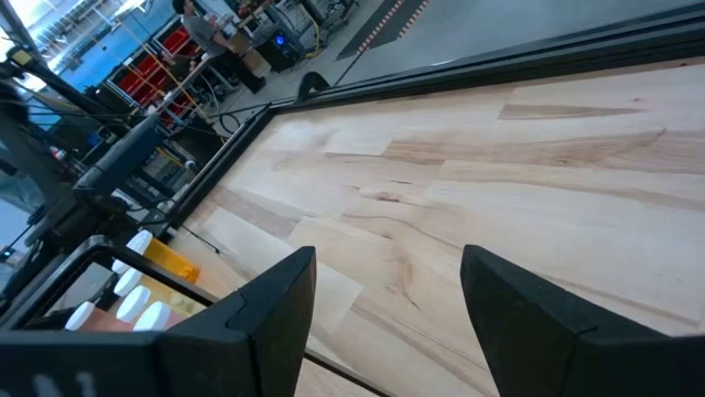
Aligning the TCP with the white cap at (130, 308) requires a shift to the left.
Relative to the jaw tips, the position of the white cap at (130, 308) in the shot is lower.
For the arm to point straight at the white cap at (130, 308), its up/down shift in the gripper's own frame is 11 cm down.
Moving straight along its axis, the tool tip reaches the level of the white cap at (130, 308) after 12 cm.
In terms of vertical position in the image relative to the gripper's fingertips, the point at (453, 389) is further down.
